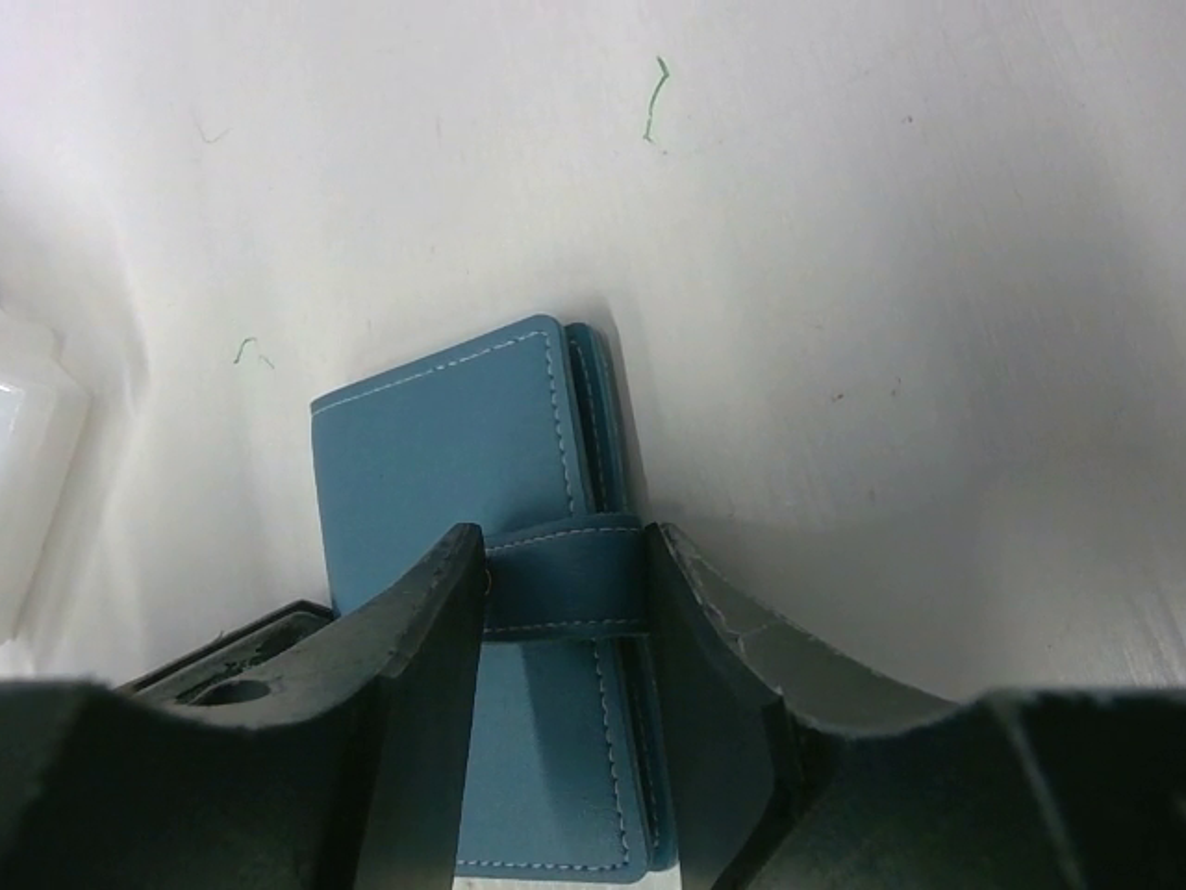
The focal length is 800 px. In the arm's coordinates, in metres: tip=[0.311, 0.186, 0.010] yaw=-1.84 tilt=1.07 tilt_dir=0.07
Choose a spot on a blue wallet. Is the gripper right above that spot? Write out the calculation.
Blue wallet: at (471, 436)
Going straight down, the gripper lands at: (565, 538)
Gap right in the image: about -0.021 m
Gap up in the image: about 0.020 m
Image right, in the arm's axes = (cos(yaw), sin(yaw)) = (cos(-1.84), sin(-1.84)) = (-0.266, -0.964)
Image up, in the arm's axes = (-sin(yaw), cos(yaw)) = (0.964, -0.266)
Move = gap right * image right + gap up * image up = -0.021 * (-0.266, -0.964) + 0.020 * (0.964, -0.266) = (0.025, 0.015) m
Target = tip + move = (0.311, 0.186) + (0.025, 0.015) = (0.336, 0.201) m
Length of the move = sqrt(0.025^2 + 0.015^2) = 0.029 m
Lined up (within 0.02 m)? 0.029 >= 0.02, so no
